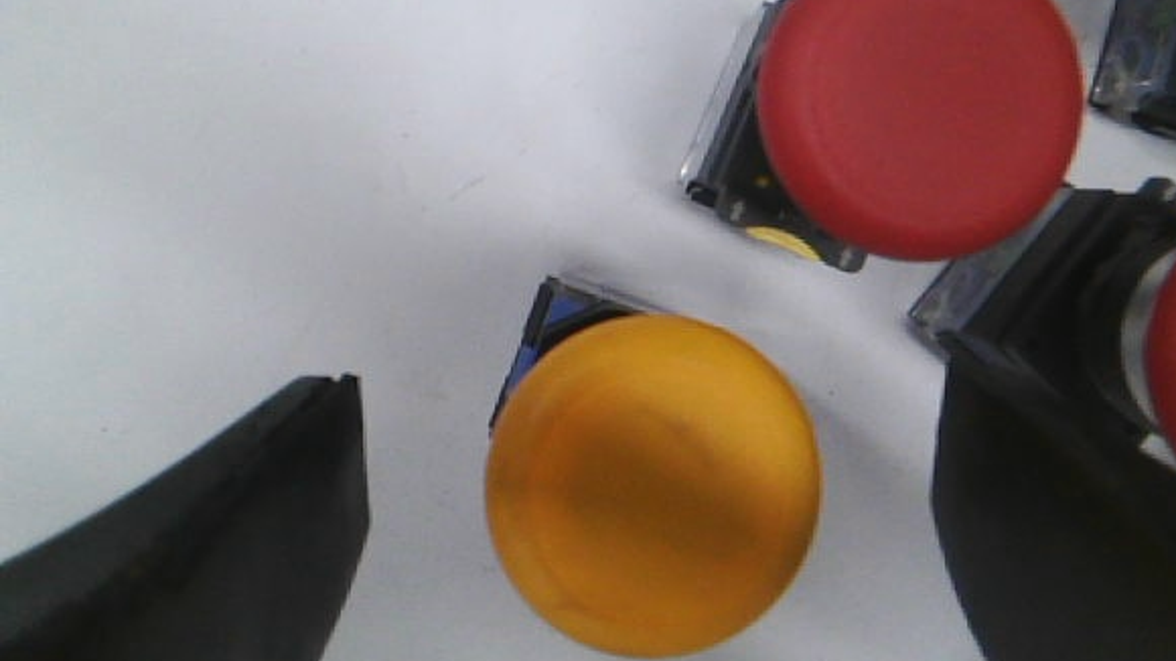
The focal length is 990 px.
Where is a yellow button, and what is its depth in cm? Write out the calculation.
Pixel: (655, 457)
Edges: (653, 315), (653, 655)
Size in pixels = 655 - 315 = 340 px
Physical size ~ 3.8 cm
Distance from the camera = focal length * physical size / size in pixels = 990 * 3.8 / 340 = 11.1 cm
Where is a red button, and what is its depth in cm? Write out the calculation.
Pixel: (921, 76)
Edges: (759, 98), (1081, 98)
Size in pixels = 1081 - 759 = 322 px
Physical size ~ 3.8 cm
Distance from the camera = focal length * physical size / size in pixels = 990 * 3.8 / 322 = 11.7 cm
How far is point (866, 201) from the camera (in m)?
0.115
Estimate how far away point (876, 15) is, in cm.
11.6
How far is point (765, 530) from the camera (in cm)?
11.4
